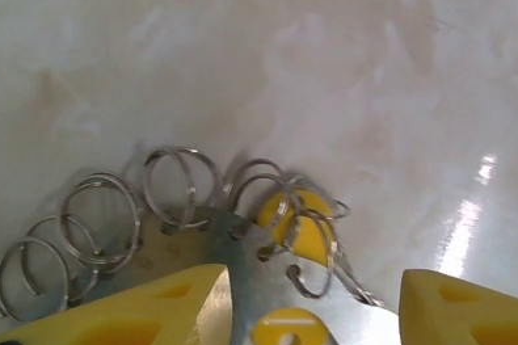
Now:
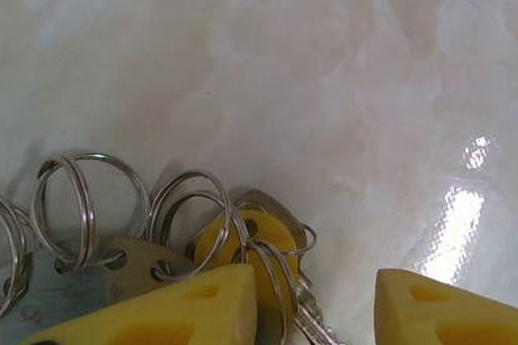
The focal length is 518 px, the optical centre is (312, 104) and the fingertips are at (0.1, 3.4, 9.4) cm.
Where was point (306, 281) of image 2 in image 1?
[339, 243]
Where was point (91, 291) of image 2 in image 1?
[186, 247]
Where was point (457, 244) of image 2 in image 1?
[453, 218]
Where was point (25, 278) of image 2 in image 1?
[140, 237]
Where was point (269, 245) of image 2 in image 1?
[317, 212]
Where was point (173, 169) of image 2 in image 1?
[240, 158]
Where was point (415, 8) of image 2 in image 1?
[417, 36]
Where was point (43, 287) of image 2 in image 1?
[153, 244]
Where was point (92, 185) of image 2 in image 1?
[192, 168]
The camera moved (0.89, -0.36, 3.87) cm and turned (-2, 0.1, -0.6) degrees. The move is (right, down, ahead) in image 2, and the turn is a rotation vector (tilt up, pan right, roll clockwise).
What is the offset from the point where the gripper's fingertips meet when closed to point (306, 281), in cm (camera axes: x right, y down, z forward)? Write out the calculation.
Match in image 1: (339, 243)
Lens distortion: small
Without the rotation = (339, 243) rotated by (2, -0.1, 0.6) degrees = (337, 224)
Shift in y = 224 - 281 = -57 px
Pixels from centre = 224 - 104 = 120 px
Depth = (focal length * move down - pixels from centre * move ahead) / shift = (518 * (-0.36) - 120 * 3.87) / (-57) = (-186.48 - 464.4) / (-57) = -650.88 / (-57) = 11.4 cm
Right of the camera = (x - centre x) * depth / focal length = (306 - 312) * 11.4 / 518 = -0.1 cm
Down from the camera = (y - centre y) * depth / focal length = (281 - 104) * 11.4 / 518 = 3.9 cm
Offset = (right, down, depth) - fingertips = (-0.1, 3.9, 11.4) - (0.1, 3.4, 9.4) = (-0.2, 0.5, 2.0) cm
Between the fingers? no
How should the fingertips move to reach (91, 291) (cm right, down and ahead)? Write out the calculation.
Match in image 1: (186, 247)
Lens distortion: small
Without the rotation = (186, 247) rotated by (2, -0.1, 0.6) degrees = (185, 226)
Shift in x = 185 - 91 = 94 px
Pixels from centre = 185 - 312 = -127 px
Depth = (focal length * move right - pixels from centre * move ahead) / shift = (518 * 0.89 - (-127) * 3.87) / 94 = (461.02 - (-491.49)) / 94 = 952.51 / 94 = 10.1 cm
Right of the camera = (x - centre x) * depth / focal length = (91 - 312) * 10.1 / 518 = -4.3 cm
Down from the camera = (y - centre y) * depth / focal length = (291 - 104) * 10.1 / 518 = 3.6 cm
Offset = (right, down, depth) - fingertips = (-4.3, 3.6, 10.1) - (0.1, 3.4, 9.4) = (-4.4, 0.2, 0.7) cm
Between the fingers? maybe
